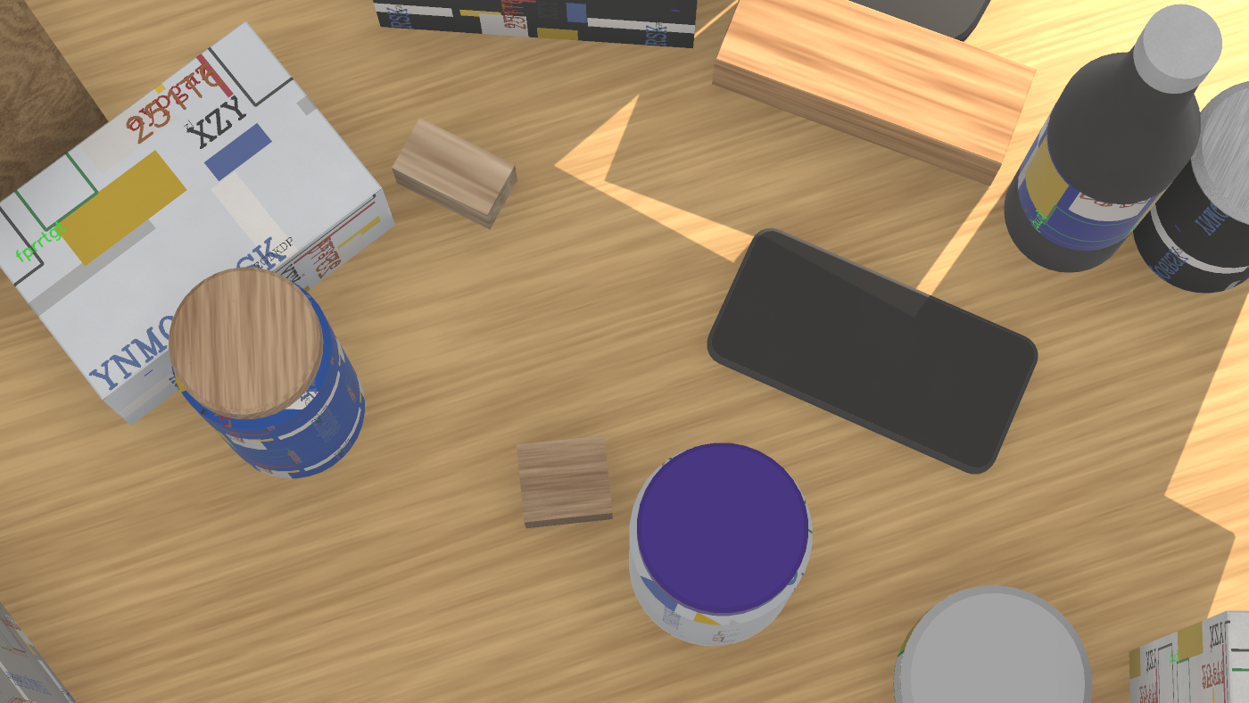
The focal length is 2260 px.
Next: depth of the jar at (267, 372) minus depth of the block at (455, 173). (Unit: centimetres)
-14.8
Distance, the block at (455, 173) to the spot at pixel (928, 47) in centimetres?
23.0
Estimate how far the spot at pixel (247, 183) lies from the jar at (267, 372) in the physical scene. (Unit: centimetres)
13.9
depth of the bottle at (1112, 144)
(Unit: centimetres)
92.3
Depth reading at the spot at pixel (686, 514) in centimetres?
93.1
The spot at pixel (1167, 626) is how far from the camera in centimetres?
104.0
